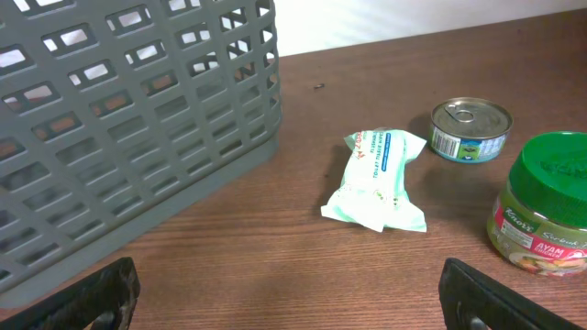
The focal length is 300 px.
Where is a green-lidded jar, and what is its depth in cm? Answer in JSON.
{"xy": [546, 206], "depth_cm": 17.8}
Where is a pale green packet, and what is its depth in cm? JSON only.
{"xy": [378, 179], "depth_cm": 25.6}
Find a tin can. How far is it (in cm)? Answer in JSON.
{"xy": [470, 129], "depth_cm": 29.9}
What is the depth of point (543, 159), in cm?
18.9
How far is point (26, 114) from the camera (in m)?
0.184
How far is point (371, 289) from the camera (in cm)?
22.9
